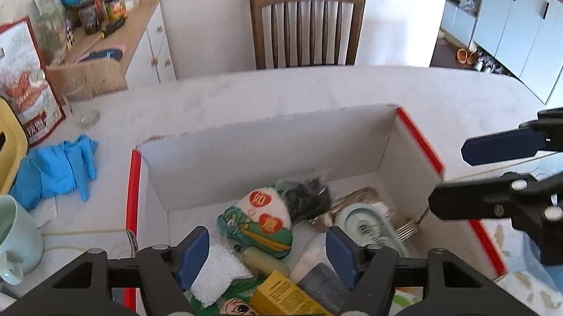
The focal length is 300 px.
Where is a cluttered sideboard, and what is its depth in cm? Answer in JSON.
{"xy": [129, 56], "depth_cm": 58.9}
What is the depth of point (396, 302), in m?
0.209
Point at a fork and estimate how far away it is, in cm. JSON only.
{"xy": [406, 230], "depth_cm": 27.7}
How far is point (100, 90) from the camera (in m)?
0.528
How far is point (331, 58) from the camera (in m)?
1.188
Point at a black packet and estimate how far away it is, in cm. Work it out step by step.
Location: (307, 198)
Endpoints: (297, 181), (309, 220)
Size in the image = sqrt((309 - 297)^2 + (220 - 181)^2) = 41 px
Actual size: about 4.5 cm
Distance = focal length * actual size / size in the image = 300 * 4.5 / 41 = 32.9 cm
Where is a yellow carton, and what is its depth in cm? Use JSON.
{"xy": [287, 297], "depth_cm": 23.7}
